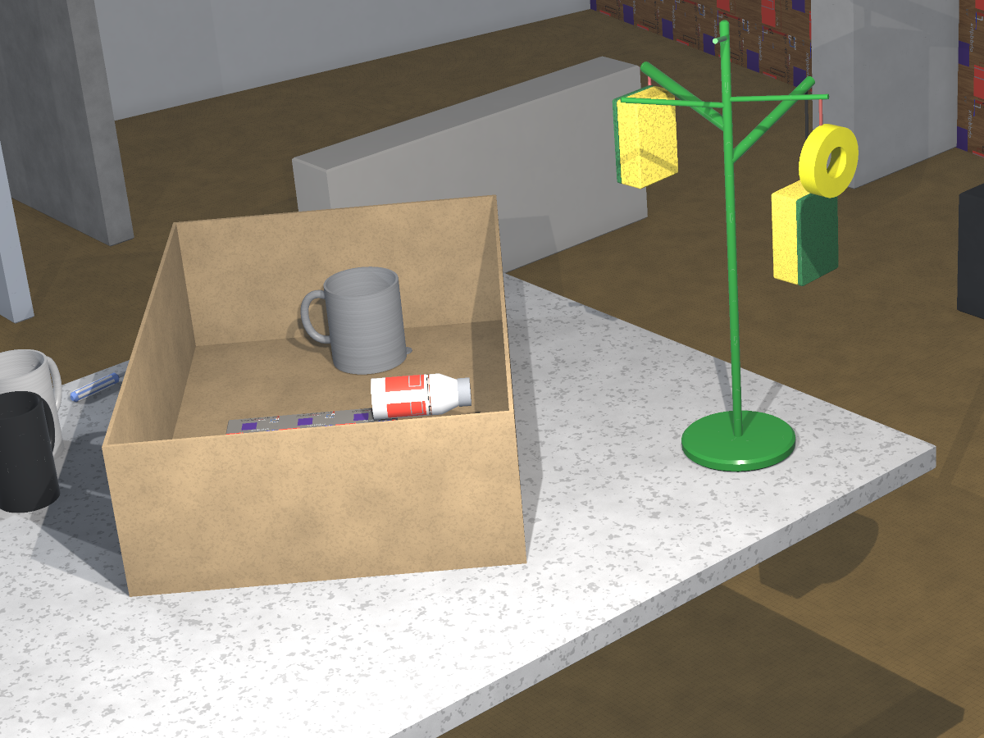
What's the depth of the mug at (361,320) in this frame in feet?
Its depth is about 8.0 feet.
So how far away from us is the surface at (676,178) in this picture in feet?
About 15.8 feet from the camera.
camera to the surface at (68,515) distance pls
[feet]
7.2 feet or so.
distance camera the surface at (706,548)
[feet]
The camera is 6.7 feet from the surface at (706,548).
What's the depth of the sponge at (804,234) in this frame in feet?
About 7.0 feet.
Which is nearer to the camera, would you say: the bottle at (418,395) or the surface at (141,307)?
It's the bottle at (418,395).
what depth is the surface at (202,10) at
[feet]
It's about 18.3 feet away.
If I'm looking through this camera, how far away is the surface at (281,267) in feet?
It's about 8.3 feet away.
